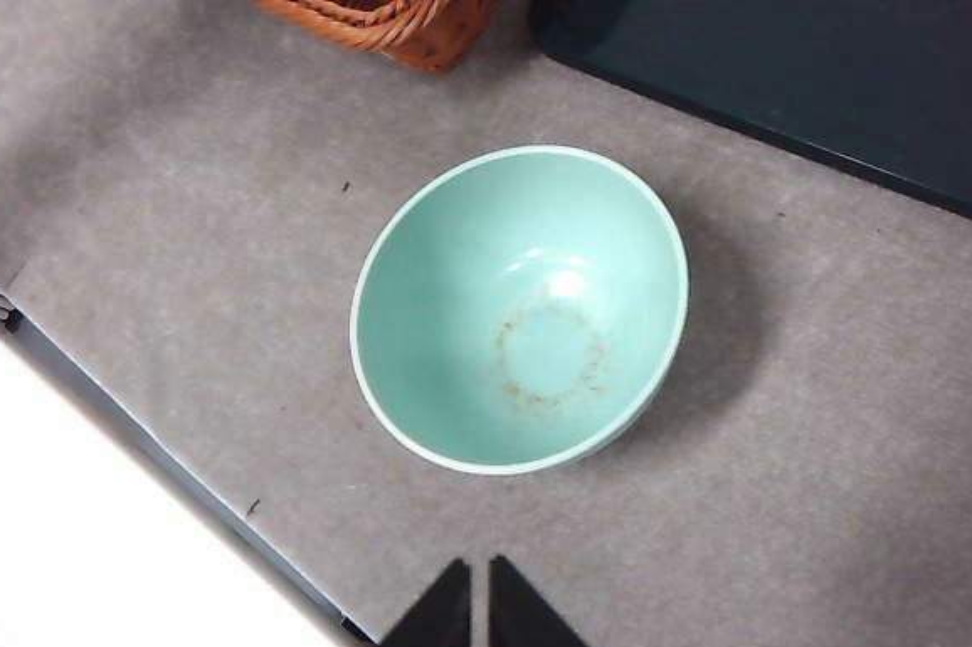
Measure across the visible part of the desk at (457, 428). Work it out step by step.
Physical size ≈ 25.4 cm
Endpoints: (379, 636), (590, 80)
Size in the image = √((590 - 379)² + (636 - 80)²) = 595 px
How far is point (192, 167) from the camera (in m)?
0.408
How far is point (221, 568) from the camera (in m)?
0.334
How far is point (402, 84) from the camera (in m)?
0.374
